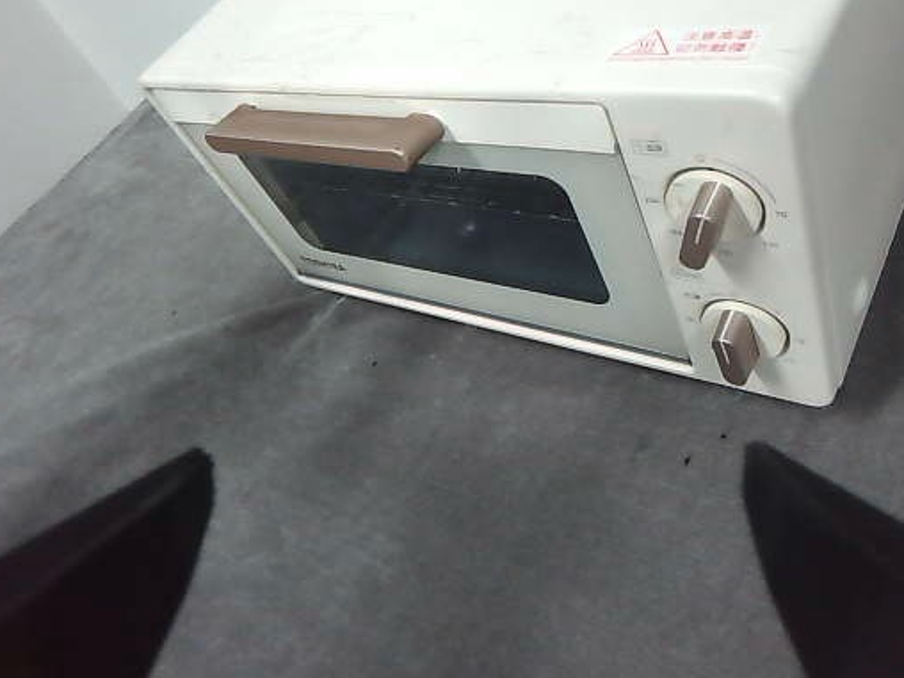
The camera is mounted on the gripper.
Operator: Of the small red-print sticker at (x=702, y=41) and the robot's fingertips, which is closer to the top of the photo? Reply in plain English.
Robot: The small red-print sticker at (x=702, y=41) is closer to the top edge than the robot's fingertips.
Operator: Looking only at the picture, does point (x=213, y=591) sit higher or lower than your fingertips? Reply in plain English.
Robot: Point (x=213, y=591) is lower in the picture.
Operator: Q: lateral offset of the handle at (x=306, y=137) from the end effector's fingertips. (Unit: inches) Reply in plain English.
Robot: The lateral shift required before the jaws line up with the handle at (x=306, y=137) is 3.0 in left.
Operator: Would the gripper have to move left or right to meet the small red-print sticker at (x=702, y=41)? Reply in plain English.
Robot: To center on the small red-print sticker at (x=702, y=41), the arm must translate right.
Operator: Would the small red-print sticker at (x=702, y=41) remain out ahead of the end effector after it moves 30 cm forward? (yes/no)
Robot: No
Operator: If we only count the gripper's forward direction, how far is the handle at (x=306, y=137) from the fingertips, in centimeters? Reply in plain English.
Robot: Depth-wise, along the approach, the handle at (x=306, y=137) lies in front of the fingers by 25.4 cm.
